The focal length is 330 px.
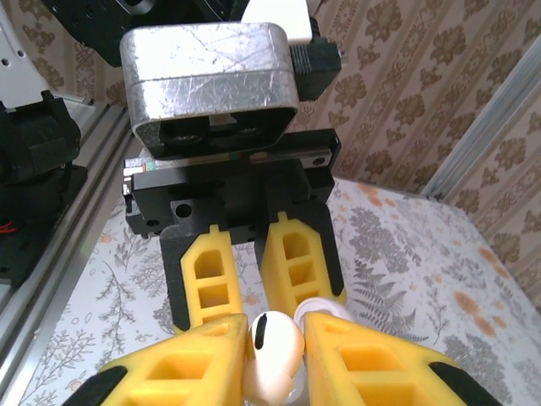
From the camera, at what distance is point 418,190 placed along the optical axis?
0.846 meters

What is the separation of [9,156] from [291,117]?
0.321 m

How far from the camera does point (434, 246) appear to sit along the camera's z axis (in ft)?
2.017

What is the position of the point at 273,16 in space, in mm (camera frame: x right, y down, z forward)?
(0, -53, 94)

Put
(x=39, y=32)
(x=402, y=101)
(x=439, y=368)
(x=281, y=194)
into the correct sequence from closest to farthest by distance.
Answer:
(x=439, y=368) → (x=281, y=194) → (x=39, y=32) → (x=402, y=101)

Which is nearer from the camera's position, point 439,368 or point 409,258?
point 439,368

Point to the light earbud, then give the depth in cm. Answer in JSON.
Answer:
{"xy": [274, 353], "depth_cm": 7.9}

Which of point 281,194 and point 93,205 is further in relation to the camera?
point 93,205

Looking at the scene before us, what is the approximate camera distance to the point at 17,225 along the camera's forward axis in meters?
0.364

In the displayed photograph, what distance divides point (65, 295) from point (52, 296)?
1.1 cm

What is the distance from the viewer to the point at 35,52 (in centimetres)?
56.9

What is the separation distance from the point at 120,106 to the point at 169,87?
25.78 inches

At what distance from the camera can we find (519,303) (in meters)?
0.562

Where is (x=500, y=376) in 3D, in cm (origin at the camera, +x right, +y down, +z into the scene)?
(29.9, 22.9, 43.0)

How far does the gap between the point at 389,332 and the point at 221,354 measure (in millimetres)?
420

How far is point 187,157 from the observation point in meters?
0.134

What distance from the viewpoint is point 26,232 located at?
366mm

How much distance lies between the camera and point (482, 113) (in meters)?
0.708
